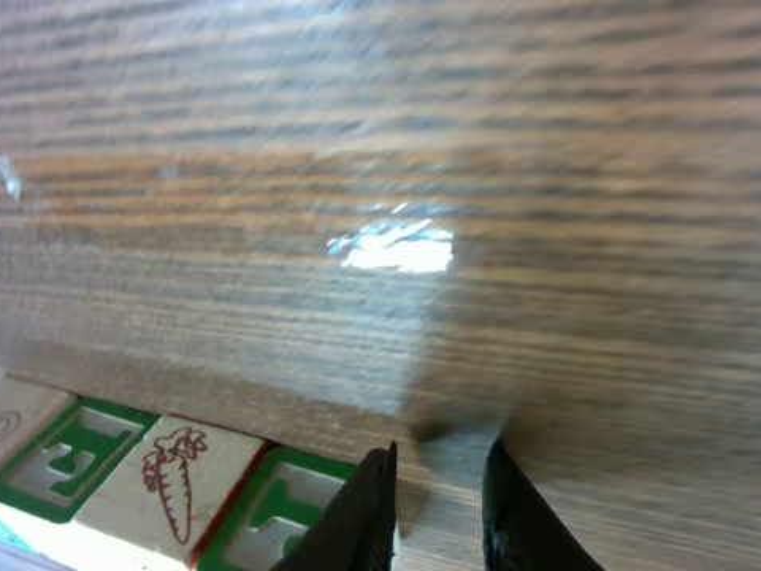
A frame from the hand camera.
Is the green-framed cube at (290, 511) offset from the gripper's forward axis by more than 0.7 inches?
Yes
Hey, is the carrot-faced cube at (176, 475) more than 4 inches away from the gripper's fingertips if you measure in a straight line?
No
